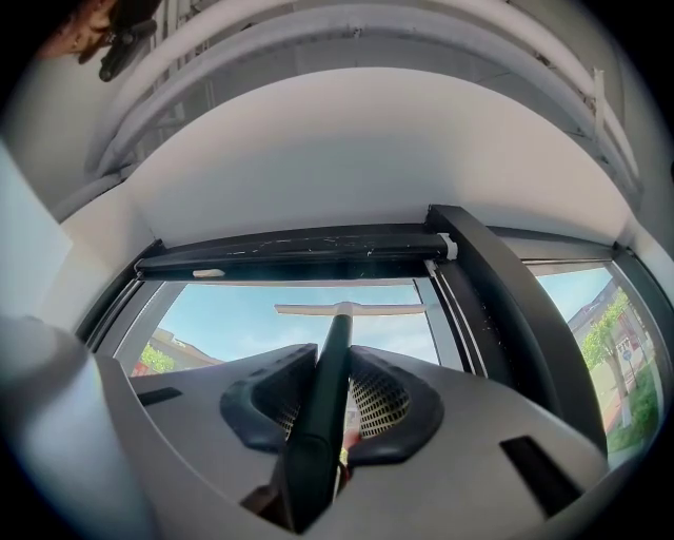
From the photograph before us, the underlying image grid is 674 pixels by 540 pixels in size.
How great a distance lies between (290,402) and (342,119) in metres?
0.354

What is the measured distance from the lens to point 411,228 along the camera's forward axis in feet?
1.042

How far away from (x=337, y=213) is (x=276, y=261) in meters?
0.173

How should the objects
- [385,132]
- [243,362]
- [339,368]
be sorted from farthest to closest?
[385,132] > [339,368] > [243,362]

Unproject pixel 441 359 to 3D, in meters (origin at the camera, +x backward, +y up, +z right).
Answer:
(-0.174, -0.124, 0.145)

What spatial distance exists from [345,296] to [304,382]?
219 millimetres

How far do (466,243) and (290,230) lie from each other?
1.148ft

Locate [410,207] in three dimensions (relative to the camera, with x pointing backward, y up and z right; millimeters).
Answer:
(-308, 128, 161)

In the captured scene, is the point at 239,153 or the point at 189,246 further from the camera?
the point at 189,246

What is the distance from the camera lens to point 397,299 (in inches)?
10.89

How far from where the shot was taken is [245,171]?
0.913 feet

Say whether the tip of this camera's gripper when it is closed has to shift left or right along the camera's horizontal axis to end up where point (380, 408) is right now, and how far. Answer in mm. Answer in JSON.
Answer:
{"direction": "right", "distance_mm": 32}

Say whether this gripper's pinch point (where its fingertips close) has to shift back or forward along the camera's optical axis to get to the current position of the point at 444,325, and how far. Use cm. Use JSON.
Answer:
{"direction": "forward", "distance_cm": 7.5}

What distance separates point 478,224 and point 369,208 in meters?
0.216

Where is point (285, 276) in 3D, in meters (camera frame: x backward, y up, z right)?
(-0.241, -0.015, -0.075)

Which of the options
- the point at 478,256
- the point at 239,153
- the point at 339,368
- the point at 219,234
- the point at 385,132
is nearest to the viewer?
the point at 339,368

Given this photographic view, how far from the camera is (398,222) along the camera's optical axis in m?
0.333

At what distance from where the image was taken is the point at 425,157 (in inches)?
9.32

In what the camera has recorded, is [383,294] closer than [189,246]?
Yes

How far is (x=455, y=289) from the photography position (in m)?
0.181

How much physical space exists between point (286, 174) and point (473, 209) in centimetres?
41.6

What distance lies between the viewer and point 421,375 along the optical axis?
60 mm

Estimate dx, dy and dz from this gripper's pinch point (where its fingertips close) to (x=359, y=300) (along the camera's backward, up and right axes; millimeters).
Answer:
(-189, -9, 55)

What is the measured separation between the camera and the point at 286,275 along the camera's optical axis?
9.47 inches

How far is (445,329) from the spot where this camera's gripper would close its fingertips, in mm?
172

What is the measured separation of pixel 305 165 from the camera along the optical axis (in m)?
0.270

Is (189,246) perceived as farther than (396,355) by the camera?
Yes
